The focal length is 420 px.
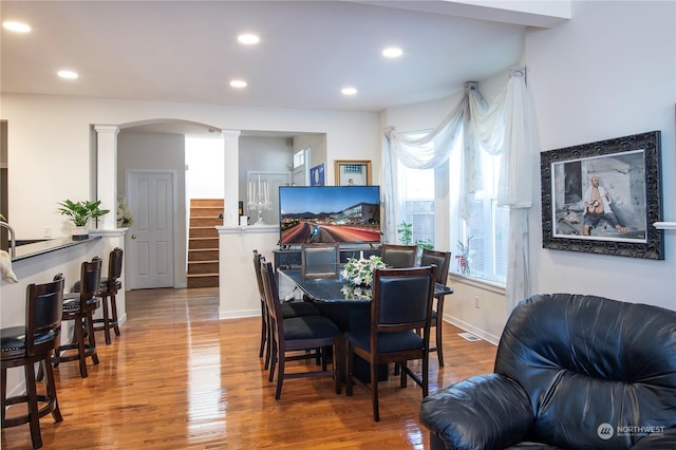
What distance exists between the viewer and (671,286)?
7.49 ft

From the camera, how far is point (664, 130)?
7.53ft

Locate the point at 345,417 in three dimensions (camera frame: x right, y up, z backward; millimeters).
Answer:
(54, -1305, -2818)

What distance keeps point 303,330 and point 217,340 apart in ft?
6.17

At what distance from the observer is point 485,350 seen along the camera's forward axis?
4.16 meters

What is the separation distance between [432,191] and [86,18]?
4.07m

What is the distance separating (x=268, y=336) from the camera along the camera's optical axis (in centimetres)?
360

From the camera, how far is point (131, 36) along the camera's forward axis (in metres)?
3.33

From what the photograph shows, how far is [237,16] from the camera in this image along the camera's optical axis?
3004 mm

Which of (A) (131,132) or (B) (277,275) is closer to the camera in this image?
(B) (277,275)

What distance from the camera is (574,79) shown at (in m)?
2.87

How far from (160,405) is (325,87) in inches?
141

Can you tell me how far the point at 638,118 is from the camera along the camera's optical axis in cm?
243

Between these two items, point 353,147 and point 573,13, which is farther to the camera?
point 353,147

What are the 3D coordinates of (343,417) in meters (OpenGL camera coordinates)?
(0.04, -1.31, -2.82)

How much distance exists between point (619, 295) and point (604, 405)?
3.78 feet

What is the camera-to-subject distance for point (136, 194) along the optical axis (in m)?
7.83

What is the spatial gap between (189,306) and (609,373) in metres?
5.76

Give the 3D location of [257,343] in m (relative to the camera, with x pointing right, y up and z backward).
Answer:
(-0.86, -1.27, -4.45)

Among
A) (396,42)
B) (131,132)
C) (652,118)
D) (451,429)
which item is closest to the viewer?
(451,429)

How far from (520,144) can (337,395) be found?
2.39 meters

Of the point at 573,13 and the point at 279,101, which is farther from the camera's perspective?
the point at 279,101

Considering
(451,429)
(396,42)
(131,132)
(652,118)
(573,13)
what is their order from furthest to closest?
(131,132) → (396,42) → (573,13) → (652,118) → (451,429)
